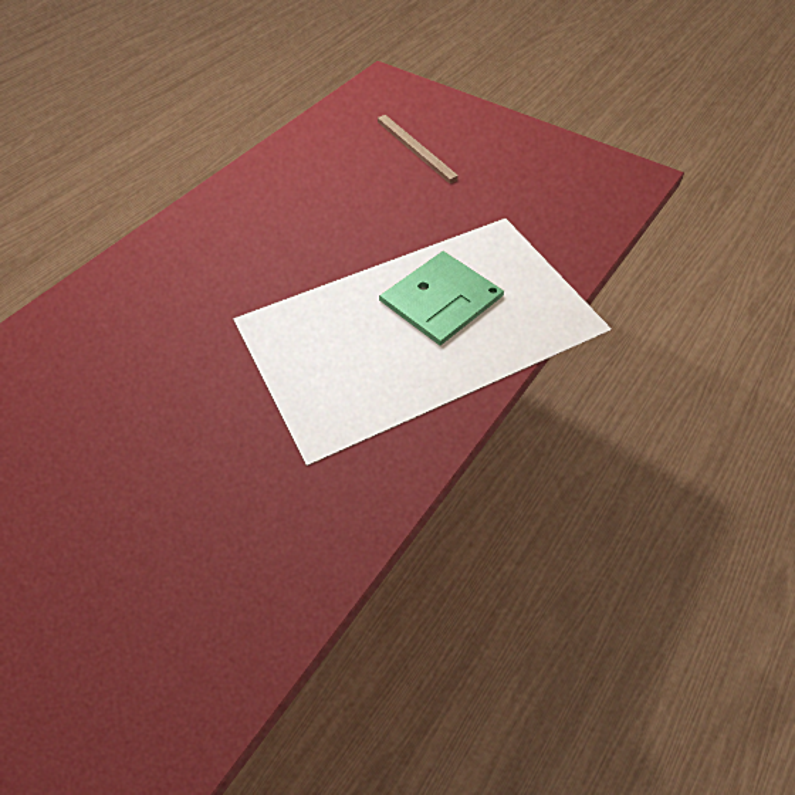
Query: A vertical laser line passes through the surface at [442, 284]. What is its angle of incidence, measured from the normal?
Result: 0 degrees.
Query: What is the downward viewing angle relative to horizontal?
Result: 55 degrees.
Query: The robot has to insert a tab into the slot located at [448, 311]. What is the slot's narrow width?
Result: 1.8 centimeters.
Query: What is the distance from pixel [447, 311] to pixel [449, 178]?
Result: 27.8 centimeters.
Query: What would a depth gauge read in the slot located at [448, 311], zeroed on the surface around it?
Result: 0.3 centimeters.
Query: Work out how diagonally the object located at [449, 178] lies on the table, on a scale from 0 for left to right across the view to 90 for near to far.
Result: 56 degrees.
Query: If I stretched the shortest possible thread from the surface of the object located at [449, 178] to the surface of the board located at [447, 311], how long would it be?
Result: 16.4 centimeters.
